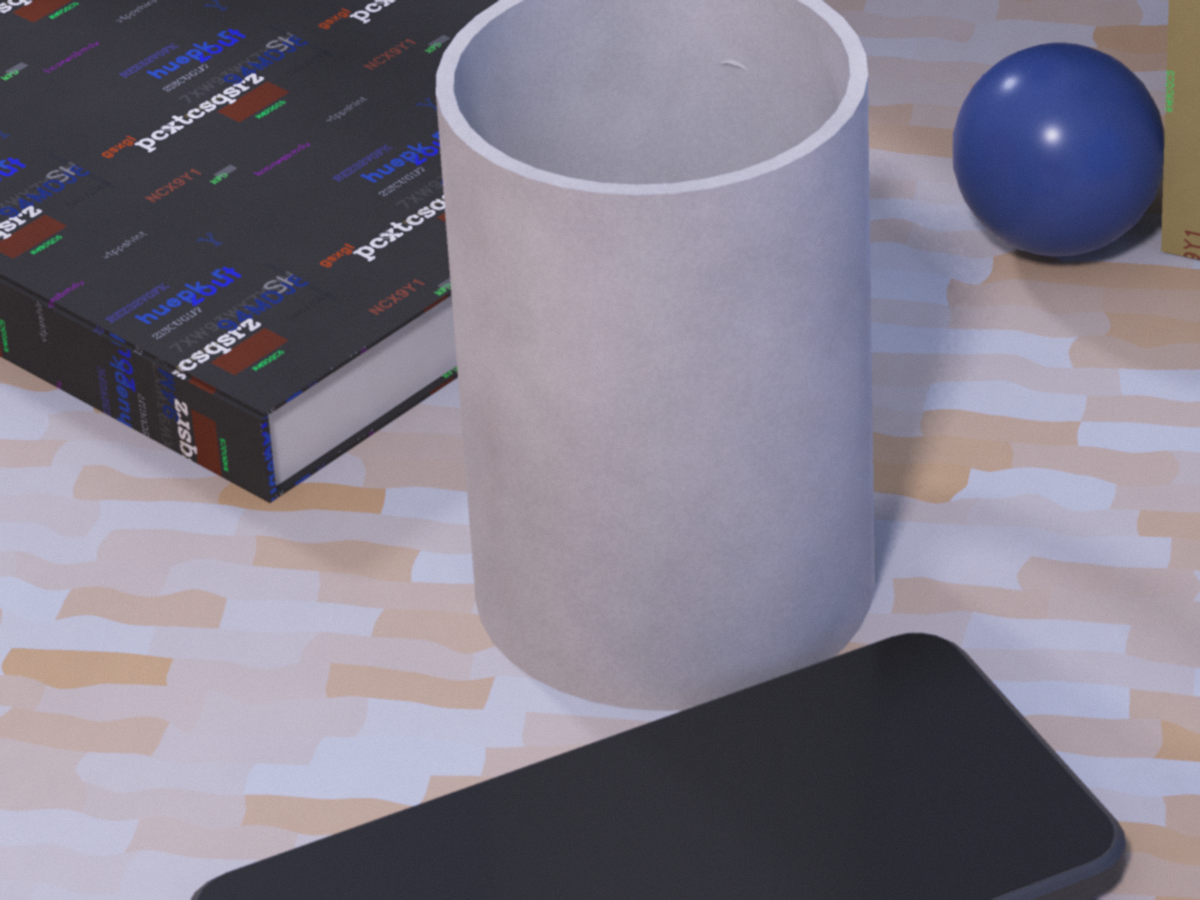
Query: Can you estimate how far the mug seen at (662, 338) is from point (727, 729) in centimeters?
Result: 7.6 cm
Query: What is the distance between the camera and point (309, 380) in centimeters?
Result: 91.3 cm
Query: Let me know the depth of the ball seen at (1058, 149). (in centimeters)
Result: 94.2 cm
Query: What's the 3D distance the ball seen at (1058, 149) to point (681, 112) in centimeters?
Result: 10.4 cm
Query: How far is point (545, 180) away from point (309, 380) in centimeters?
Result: 12.6 cm
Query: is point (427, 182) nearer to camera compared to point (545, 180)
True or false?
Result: false
